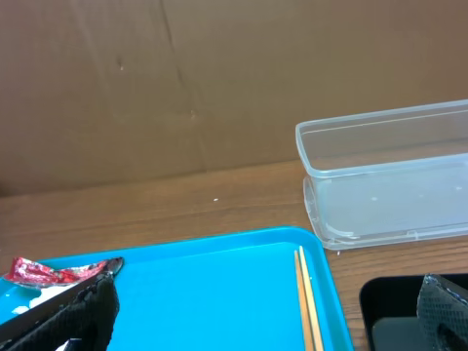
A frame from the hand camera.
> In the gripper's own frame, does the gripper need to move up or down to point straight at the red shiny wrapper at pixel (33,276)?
You'd move down.
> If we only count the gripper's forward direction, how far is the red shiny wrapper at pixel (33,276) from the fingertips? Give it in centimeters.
21.0 centimeters.
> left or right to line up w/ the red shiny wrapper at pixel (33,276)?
The answer is left.
